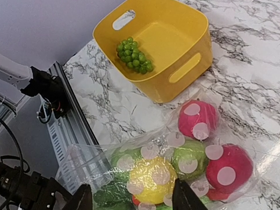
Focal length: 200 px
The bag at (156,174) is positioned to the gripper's right.
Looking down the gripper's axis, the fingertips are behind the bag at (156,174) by 5 in.
